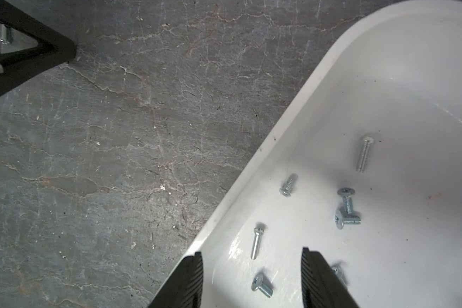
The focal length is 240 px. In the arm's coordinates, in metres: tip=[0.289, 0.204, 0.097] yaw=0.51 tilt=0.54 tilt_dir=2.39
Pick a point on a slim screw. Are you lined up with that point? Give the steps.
Slim screw: pixel (257, 229)
Spot straight below the gripper: (273, 216)
Offset right in the picture ≈ -0.011 m
Offset up in the picture ≈ -0.009 m
Picture right, in the arm's axes = (cos(yaw), sin(yaw)) = (cos(0.51), sin(0.51)) = (0.873, 0.488)
Picture up, in the arm's axes = (-sin(yaw), cos(yaw)) = (-0.488, 0.873)
Move = offset right × picture right + offset up × picture up = -0.011 × (0.873, 0.488) + (-0.009) × (-0.488, 0.873) = (-0.005, -0.013) m
Goal = tip + move = (0.289, 0.204) + (-0.005, -0.013) = (0.284, 0.191) m
Distance to move = √((-0.005)² + (-0.013)²) = 0.014 m
Lined up (within 0.02 m)? 0.014 < 0.02, so yes
